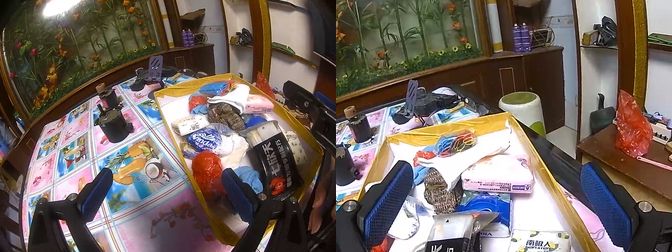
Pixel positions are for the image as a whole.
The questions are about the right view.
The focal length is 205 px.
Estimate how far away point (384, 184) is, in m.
0.076
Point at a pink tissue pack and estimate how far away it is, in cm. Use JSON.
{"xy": [498, 174], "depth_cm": 21.1}
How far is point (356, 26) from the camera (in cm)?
110.7
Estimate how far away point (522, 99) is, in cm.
132.3
